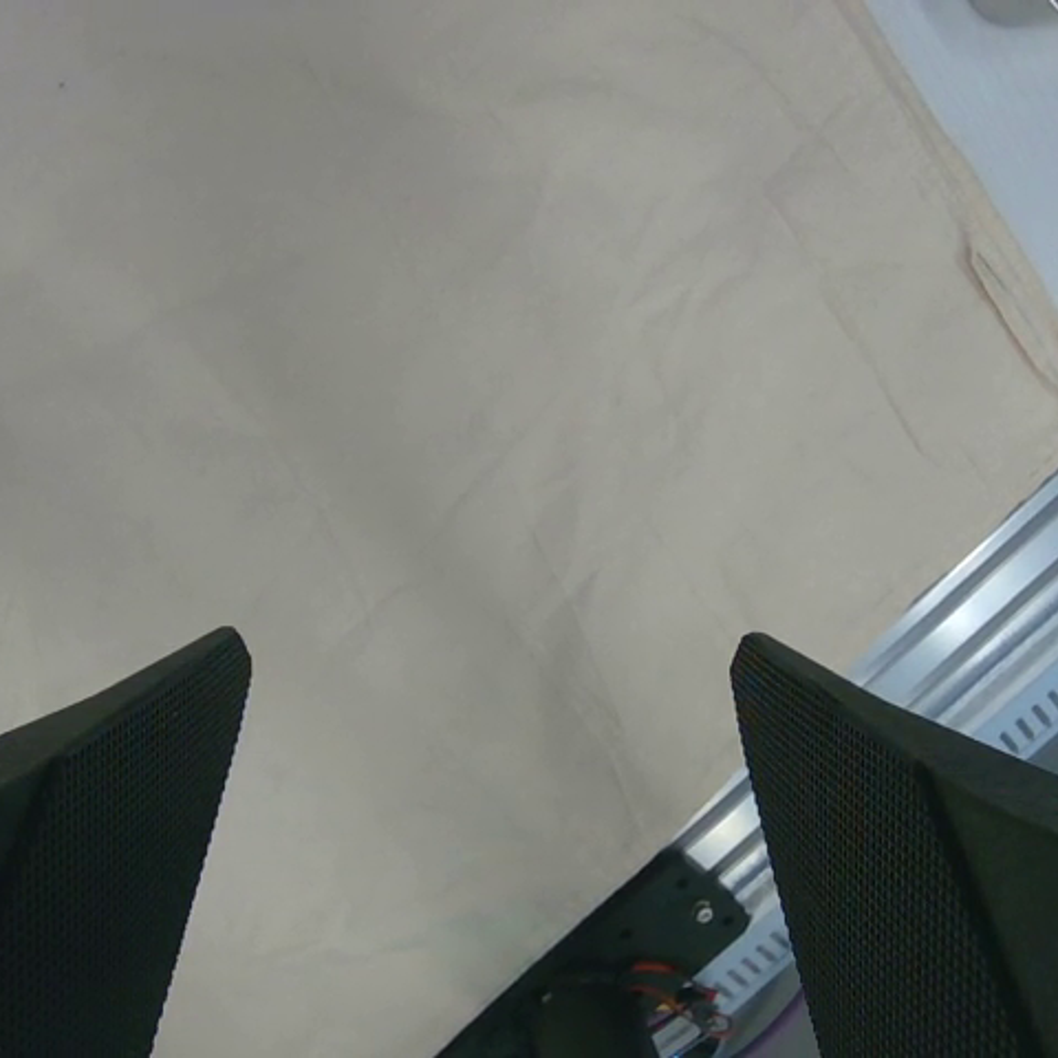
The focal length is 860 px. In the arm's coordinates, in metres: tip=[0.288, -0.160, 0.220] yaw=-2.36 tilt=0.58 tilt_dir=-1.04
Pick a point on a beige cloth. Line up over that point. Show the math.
Beige cloth: at (497, 353)
Spot straight below the gripper: (409, 432)
Error right in the picture ≈ 0.035 m
Error up in the picture ≈ 0.031 m
Picture right, in the arm's axes = (cos(yaw), sin(yaw)) = (cos(-2.36), sin(-2.36)) = (-0.710, -0.704)
Picture up, in the arm's axes = (-sin(yaw), cos(yaw)) = (0.704, -0.710)
Move = error right × picture right + error up × picture up = 0.035 × (-0.710, -0.704) + 0.031 × (0.704, -0.710) = (-0.003, -0.047) m
New position = tip + move = (0.288, -0.160) + (-0.003, -0.047) = (0.285, -0.207) m
Distance to move = √((-0.003)² + (-0.047)²) = 0.047 m
Already lined up (within 0.02 m)? 0.047 ≥ 0.02, so no
